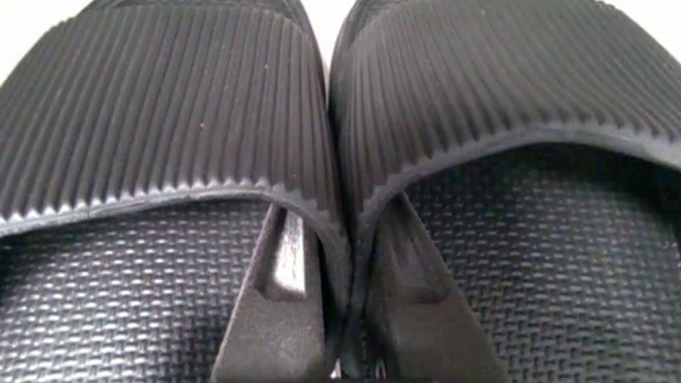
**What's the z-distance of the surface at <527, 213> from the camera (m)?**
0.16 meters from the camera.

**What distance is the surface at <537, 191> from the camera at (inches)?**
Its depth is about 6 inches.

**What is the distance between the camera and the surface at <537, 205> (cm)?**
Depth: 16 centimeters.

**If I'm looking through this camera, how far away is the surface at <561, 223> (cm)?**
It's 16 centimeters away.

